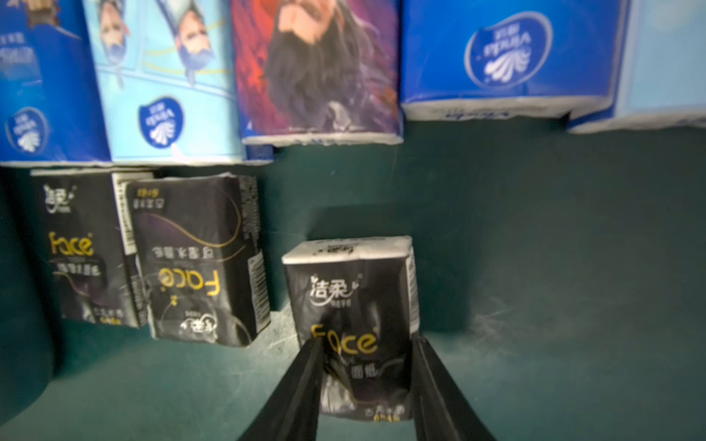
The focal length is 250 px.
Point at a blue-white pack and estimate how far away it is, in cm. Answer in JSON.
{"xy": [498, 60], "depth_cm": 6.2}
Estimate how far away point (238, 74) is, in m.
0.076
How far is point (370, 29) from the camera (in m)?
0.066
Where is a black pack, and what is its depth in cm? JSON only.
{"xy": [195, 216], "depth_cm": 8.9}
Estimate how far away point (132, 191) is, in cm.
9.4
